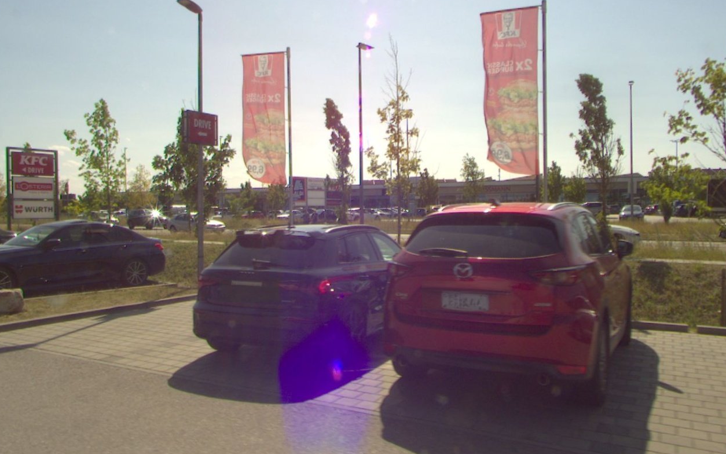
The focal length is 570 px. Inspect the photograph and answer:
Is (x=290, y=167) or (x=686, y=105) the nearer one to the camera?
(x=686, y=105)

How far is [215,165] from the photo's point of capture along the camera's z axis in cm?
1742

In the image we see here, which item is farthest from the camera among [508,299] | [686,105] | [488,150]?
[488,150]

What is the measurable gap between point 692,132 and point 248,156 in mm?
11612

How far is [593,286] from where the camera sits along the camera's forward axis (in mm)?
4427

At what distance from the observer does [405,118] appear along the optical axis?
1522 cm

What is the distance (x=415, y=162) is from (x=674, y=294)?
7030mm

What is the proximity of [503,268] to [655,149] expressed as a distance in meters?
9.57

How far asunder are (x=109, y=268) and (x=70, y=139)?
461 inches

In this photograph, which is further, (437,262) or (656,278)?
(656,278)

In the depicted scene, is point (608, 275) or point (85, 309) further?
point (85, 309)

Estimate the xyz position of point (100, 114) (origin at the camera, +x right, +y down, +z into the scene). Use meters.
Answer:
(-10.13, -4.15, 21.51)

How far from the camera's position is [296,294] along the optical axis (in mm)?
5519

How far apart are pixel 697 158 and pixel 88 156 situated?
20044 millimetres

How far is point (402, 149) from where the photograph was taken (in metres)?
14.8

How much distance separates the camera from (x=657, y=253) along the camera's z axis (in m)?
18.8

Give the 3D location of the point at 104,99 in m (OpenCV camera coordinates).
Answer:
(-10.01, -4.74, 21.59)

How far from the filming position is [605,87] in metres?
20.5

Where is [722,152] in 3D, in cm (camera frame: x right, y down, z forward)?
(704, -140, 1137)

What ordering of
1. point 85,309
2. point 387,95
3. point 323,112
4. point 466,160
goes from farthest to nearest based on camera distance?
point 466,160 > point 323,112 > point 387,95 > point 85,309

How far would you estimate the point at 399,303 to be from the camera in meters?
4.77

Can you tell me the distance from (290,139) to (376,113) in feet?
14.1

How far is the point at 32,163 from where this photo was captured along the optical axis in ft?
92.1
